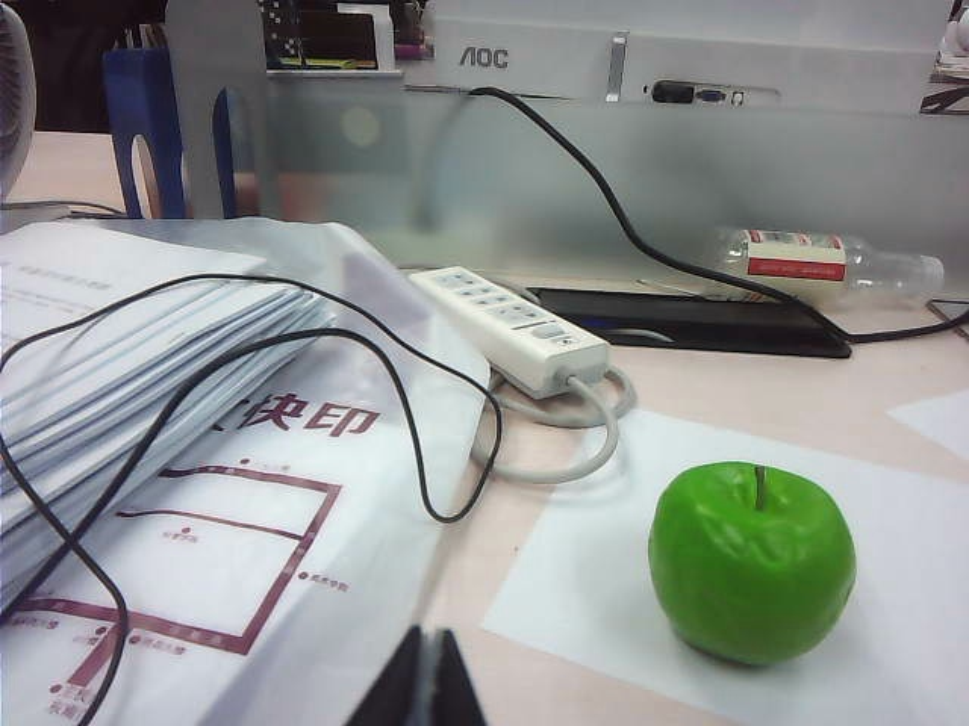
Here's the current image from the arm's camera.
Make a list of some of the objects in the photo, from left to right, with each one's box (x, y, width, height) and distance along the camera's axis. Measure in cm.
- paper stack: [0, 224, 332, 379], 29.9 cm
- blue plastic file holder: [103, 48, 133, 171], 52.5 cm
- frosted divider panel: [270, 77, 699, 216], 64.8 cm
- white power strip: [410, 266, 199, 133], 44.1 cm
- white paper sheet: [483, 411, 486, 315], 31.7 cm
- green apple: [648, 461, 207, 203], 25.1 cm
- clear plastic bottle: [713, 230, 232, 77], 59.1 cm

